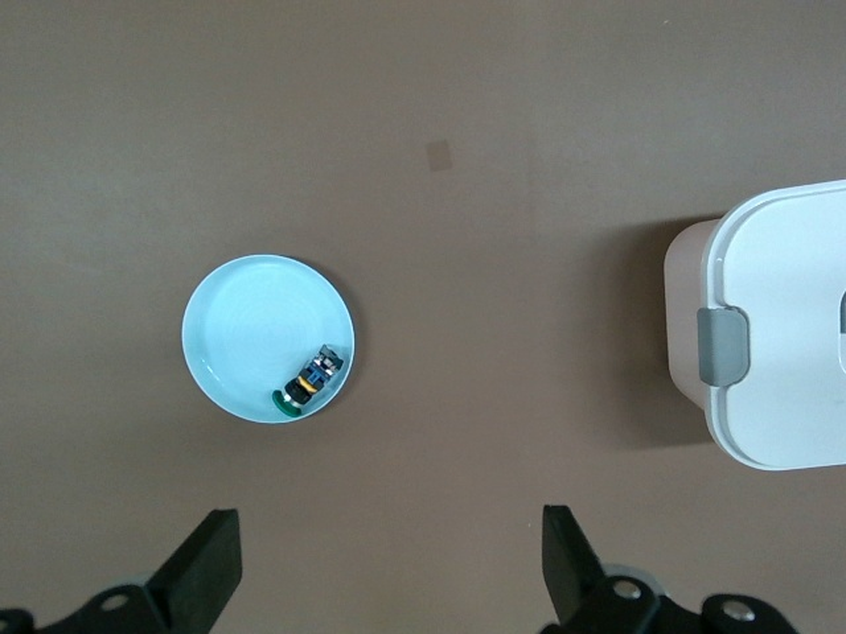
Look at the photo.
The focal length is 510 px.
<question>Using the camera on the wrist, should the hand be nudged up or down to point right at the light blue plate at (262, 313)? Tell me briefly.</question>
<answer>Up, in the image.</answer>
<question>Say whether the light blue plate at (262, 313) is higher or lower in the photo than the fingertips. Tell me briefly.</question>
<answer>The light blue plate at (262, 313) is higher in the photo.</answer>
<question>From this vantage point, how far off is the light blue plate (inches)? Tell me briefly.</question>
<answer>Roughly 22.0 inches from the viewpoint.</answer>
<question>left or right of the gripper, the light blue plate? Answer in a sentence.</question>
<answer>I'm going with left.</answer>
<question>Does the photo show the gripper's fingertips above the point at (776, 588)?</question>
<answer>Yes.</answer>
